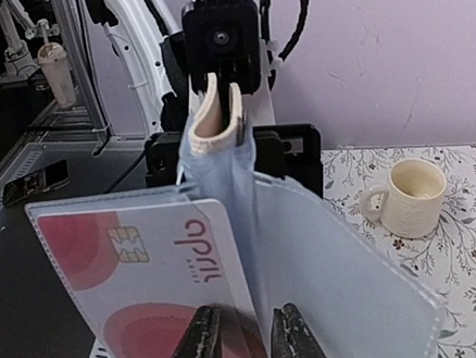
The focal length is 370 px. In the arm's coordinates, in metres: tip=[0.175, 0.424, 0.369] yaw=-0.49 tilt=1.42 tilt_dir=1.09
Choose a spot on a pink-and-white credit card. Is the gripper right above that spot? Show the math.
Pink-and-white credit card: pixel (147, 279)
Going straight down, the gripper lands at: (245, 319)
Gap right in the picture ≈ -0.024 m
Gap up in the picture ≈ 0.005 m
Picture right, in the arm's axes = (cos(yaw), sin(yaw)) = (cos(-0.49), sin(-0.49)) = (0.882, -0.471)
Picture up, in the arm's axes = (-sin(yaw), cos(yaw)) = (0.471, 0.882)
Move = gap right × picture right + gap up × picture up = -0.024 × (0.882, -0.471) + 0.005 × (0.471, 0.882) = (-0.019, 0.016) m
Target = tip + move = (0.175, 0.424) + (-0.019, 0.016) = (0.156, 0.440) m
Length of the move = √((-0.019)² + 0.016²) = 0.025 m
Lined up (within 0.02 m)? 0.025 ≥ 0.02, so no
